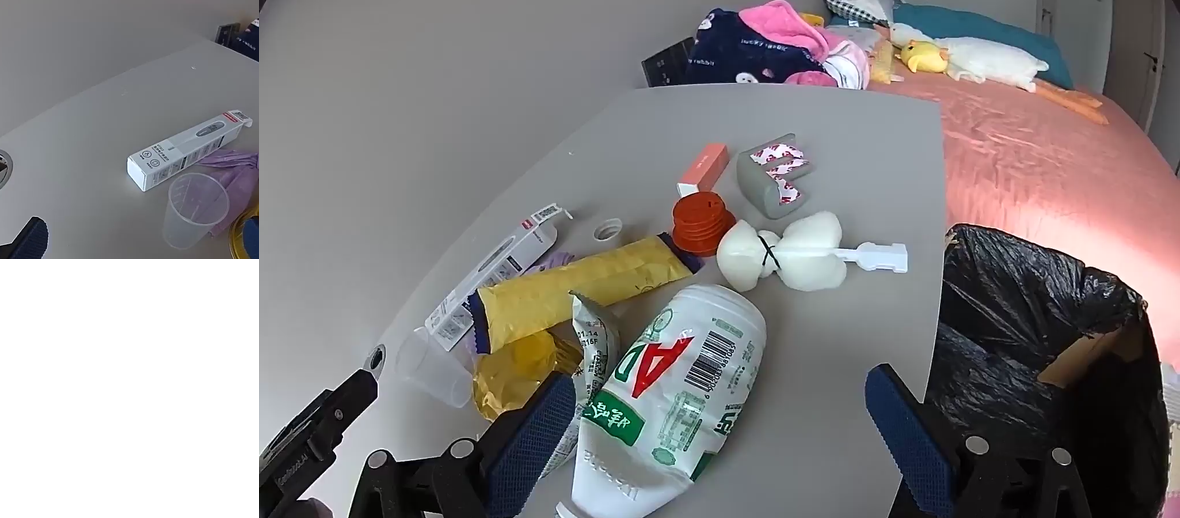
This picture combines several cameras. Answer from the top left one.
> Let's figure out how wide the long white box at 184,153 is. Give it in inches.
about 1.3 in
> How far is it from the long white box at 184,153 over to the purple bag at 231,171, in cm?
about 5.7 cm
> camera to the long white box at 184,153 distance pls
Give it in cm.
about 22.4 cm
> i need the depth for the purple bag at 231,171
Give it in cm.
about 24.0 cm
